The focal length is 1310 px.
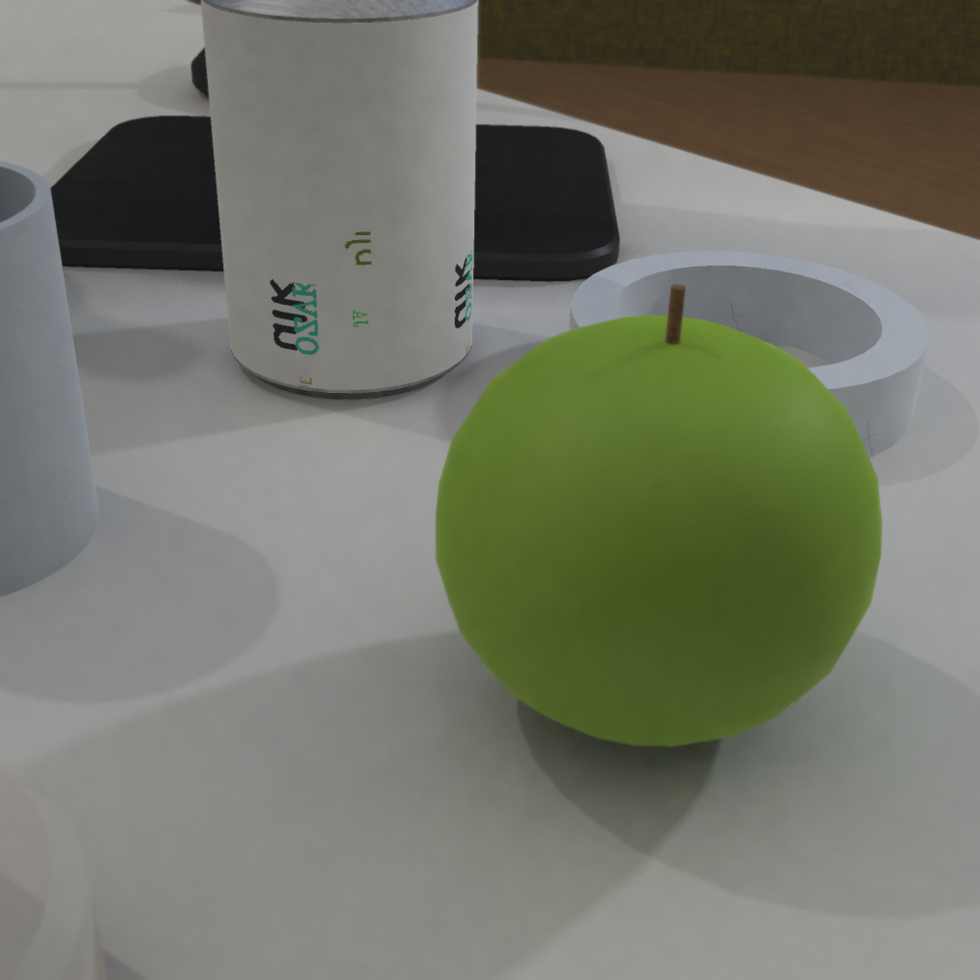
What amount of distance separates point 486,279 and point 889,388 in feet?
0.537

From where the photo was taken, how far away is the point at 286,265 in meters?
0.356

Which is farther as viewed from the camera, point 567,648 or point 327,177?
point 327,177

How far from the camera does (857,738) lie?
0.257m

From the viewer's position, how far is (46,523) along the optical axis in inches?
11.53

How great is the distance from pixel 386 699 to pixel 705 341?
9.6cm

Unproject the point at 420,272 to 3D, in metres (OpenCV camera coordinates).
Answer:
(-0.019, -0.060, 0.362)

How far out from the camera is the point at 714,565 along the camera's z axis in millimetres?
208

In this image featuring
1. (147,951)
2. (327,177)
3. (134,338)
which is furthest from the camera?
(134,338)

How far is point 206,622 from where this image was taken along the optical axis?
11.19 inches

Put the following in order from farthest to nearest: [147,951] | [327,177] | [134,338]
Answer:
1. [134,338]
2. [327,177]
3. [147,951]

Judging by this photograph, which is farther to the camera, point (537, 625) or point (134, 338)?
point (134, 338)

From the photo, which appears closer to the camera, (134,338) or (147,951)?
(147,951)

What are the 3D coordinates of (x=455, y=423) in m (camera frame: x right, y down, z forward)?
(-0.010, -0.019, 0.367)

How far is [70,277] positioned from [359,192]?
0.514 ft

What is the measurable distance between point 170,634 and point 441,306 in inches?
5.35

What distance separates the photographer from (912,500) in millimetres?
336

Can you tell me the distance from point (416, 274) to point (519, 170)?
195 millimetres

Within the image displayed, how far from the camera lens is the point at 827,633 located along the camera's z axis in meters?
0.222

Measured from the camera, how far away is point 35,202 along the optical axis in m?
0.274

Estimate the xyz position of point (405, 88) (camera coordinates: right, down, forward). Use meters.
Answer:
(-0.022, -0.102, 0.335)

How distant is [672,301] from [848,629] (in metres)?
0.065

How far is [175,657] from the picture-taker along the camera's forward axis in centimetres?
27.4
